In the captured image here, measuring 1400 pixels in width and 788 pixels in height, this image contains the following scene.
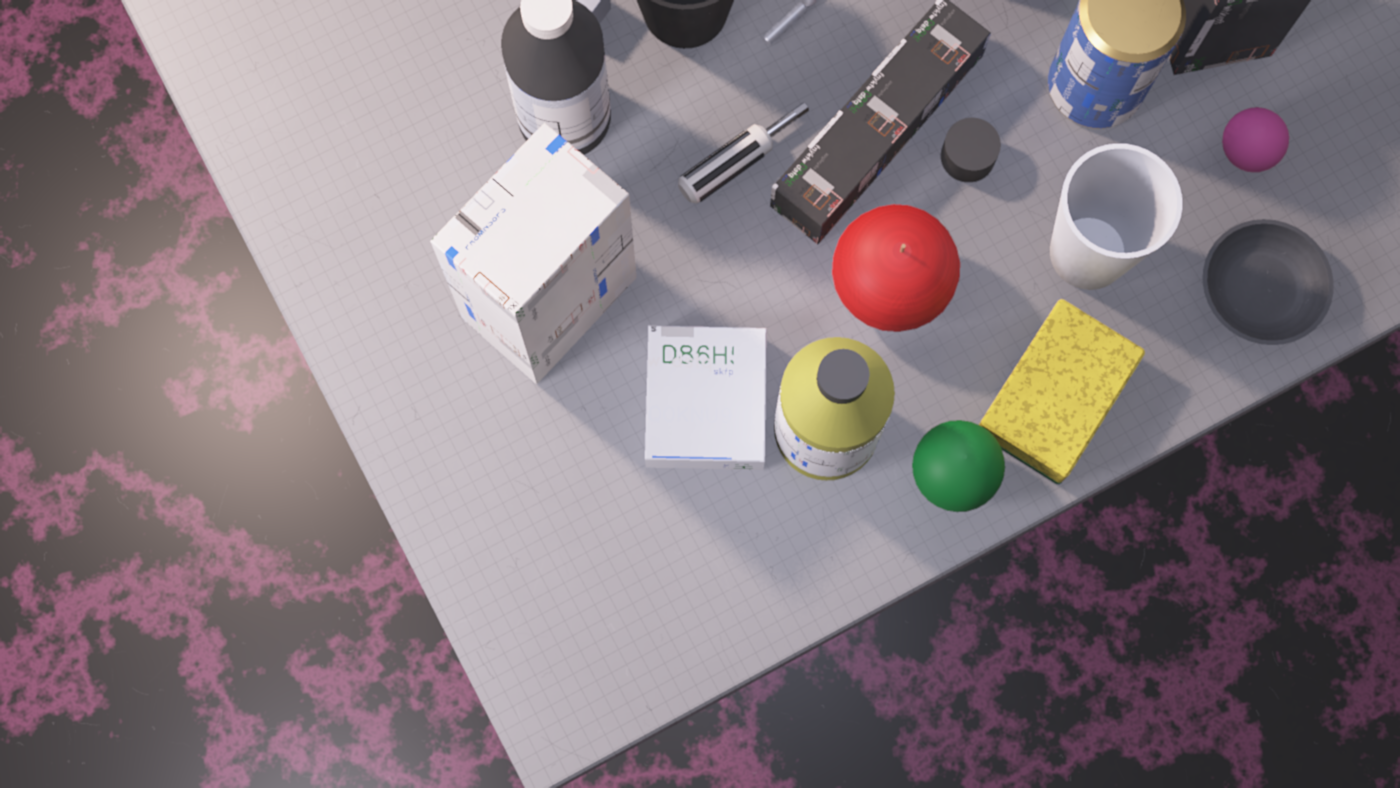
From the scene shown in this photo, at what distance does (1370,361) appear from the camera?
7.084 feet

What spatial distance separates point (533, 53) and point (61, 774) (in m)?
1.161

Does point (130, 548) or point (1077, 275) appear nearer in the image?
point (1077, 275)

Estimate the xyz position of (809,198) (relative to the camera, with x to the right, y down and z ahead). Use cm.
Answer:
(7.1, -12.6, 130.6)

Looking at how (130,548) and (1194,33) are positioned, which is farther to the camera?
(130,548)

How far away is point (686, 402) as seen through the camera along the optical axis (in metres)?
1.288

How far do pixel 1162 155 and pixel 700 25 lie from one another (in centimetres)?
32.2

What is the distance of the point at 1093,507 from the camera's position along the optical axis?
6.960ft

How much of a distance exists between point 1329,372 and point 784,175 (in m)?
1.053

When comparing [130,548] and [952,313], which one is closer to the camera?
[952,313]

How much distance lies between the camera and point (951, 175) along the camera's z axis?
1.351m

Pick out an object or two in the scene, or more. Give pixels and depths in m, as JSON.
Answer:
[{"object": "bottle", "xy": [558, 71], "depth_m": 1.225}, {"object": "bowl", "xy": [1268, 282], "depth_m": 1.334}]

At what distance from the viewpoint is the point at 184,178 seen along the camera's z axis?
2.200 m

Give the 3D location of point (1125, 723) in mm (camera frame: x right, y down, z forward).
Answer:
(435, 337, 2070)

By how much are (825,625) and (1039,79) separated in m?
0.399

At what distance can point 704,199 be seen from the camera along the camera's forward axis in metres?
1.337

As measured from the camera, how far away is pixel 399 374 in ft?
4.333

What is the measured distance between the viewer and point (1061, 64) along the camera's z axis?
131.8cm
